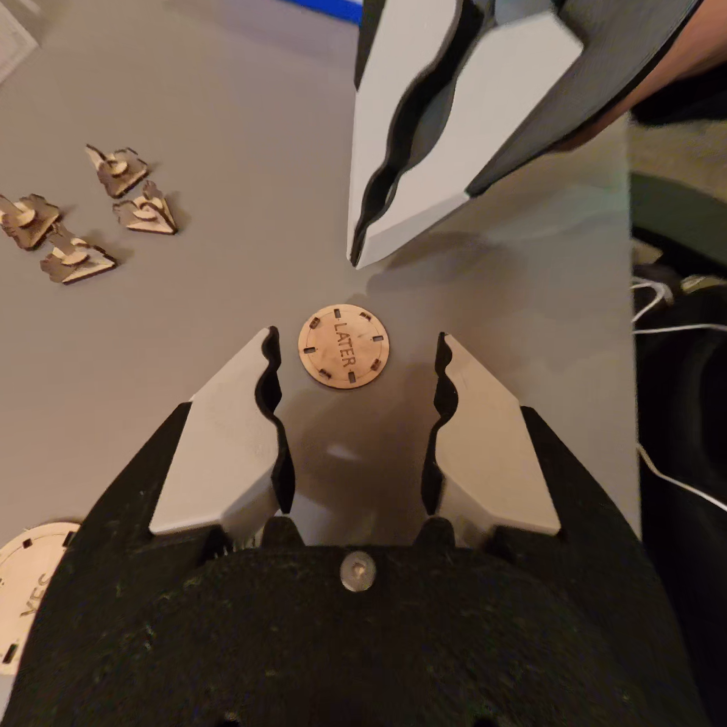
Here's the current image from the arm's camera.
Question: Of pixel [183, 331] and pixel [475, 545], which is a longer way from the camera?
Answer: pixel [183, 331]

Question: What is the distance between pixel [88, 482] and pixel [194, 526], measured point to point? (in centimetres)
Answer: 13.0

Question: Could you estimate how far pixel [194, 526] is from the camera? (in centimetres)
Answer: 6.0

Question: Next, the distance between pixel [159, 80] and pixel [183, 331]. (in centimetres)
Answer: 21.5

